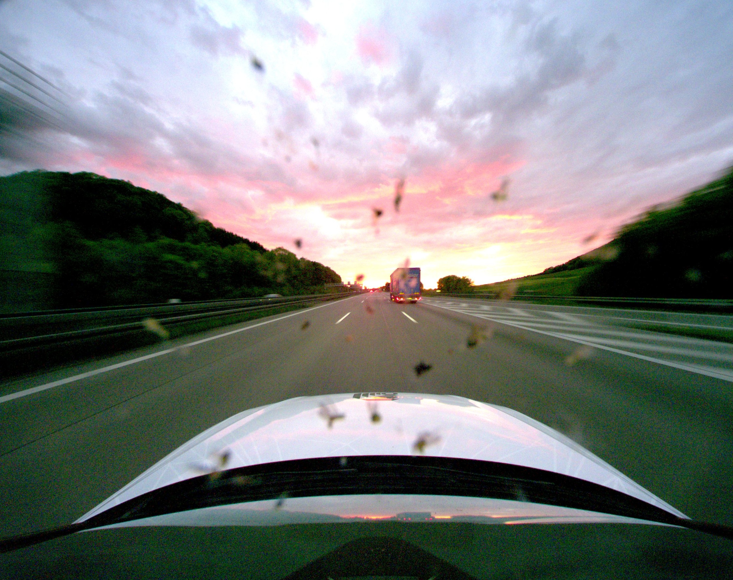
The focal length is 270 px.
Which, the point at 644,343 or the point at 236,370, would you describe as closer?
the point at 236,370

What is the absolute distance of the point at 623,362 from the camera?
214 inches

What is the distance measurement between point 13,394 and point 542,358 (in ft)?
30.6

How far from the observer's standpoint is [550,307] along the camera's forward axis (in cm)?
2041

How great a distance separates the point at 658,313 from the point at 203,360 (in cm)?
2023

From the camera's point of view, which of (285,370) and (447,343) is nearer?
(285,370)

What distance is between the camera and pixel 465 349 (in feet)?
22.2

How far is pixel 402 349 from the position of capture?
6.97 m

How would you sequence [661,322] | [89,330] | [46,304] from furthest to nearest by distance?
[46,304] → [661,322] → [89,330]

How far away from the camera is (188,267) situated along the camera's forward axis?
54899 millimetres

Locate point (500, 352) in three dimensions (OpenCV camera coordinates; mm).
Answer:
(2992, 1476, 6384)

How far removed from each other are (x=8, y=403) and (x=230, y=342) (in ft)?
14.8

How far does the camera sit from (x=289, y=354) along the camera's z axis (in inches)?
263

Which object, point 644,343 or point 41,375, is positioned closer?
point 41,375

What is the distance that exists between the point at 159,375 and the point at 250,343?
3060 mm

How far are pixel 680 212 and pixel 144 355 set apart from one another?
95.6ft

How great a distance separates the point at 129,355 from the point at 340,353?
5.44 metres

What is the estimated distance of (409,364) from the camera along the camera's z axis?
5.54 metres

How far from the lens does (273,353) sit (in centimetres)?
672

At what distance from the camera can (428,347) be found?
23.2ft

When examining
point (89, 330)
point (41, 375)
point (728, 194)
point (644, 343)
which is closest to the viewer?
point (41, 375)

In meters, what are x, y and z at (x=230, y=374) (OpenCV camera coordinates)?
(-2.62, 1.58, 5.10)

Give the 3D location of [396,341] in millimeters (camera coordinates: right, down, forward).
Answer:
(720, 1535, 8009)
